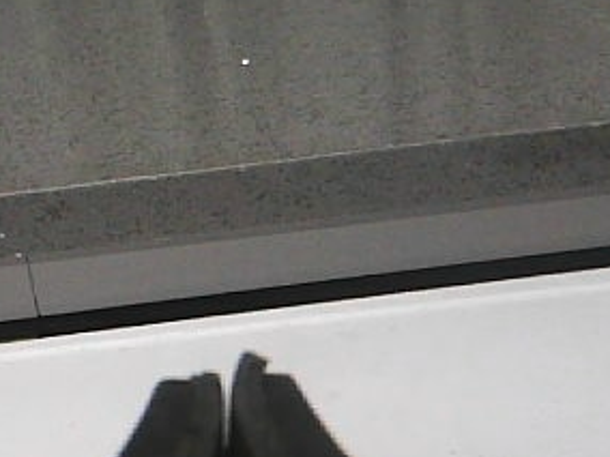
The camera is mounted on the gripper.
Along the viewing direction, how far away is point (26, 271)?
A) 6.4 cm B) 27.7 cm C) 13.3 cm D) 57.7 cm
D)
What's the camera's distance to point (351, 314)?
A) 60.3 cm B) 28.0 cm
A)
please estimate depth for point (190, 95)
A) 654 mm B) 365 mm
A)
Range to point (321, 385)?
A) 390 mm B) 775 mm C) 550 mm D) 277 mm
C)
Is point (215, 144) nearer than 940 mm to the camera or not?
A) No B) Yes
B)
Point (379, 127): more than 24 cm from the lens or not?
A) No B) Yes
B)
